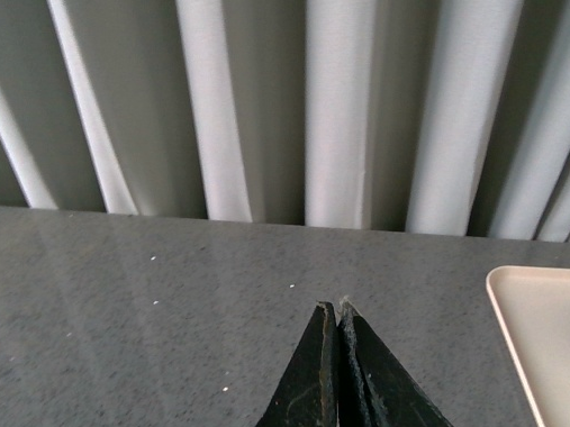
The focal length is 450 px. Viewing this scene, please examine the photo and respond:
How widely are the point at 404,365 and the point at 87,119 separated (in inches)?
16.98

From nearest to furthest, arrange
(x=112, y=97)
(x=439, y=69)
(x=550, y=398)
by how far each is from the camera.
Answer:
(x=550, y=398)
(x=439, y=69)
(x=112, y=97)

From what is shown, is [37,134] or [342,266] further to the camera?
[37,134]

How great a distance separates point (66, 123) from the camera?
0.575 meters

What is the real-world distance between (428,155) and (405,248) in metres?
0.115

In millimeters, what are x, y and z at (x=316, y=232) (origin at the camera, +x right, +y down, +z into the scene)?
(41, 24, 576)

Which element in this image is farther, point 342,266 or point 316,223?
point 316,223

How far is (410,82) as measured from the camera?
0.489m

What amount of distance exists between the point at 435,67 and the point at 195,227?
0.345 metres

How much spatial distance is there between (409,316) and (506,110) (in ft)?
0.849

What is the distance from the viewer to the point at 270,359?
39.9 cm

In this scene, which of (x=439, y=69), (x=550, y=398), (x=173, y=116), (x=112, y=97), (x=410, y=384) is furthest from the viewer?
(x=173, y=116)

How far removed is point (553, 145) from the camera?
1.537ft

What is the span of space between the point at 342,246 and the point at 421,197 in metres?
0.115

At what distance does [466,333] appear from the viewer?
0.424 m

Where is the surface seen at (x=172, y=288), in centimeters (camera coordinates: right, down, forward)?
(-12.1, 8.1, 48.4)

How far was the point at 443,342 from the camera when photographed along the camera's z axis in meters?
0.415

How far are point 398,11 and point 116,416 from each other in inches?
17.43

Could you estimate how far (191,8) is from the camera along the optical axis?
1.413 ft

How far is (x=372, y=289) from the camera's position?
1.575ft

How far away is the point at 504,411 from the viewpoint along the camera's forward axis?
35.1 centimetres

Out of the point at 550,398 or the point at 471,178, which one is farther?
the point at 471,178

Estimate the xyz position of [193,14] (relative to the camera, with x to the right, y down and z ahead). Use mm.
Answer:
(-87, -191, 433)
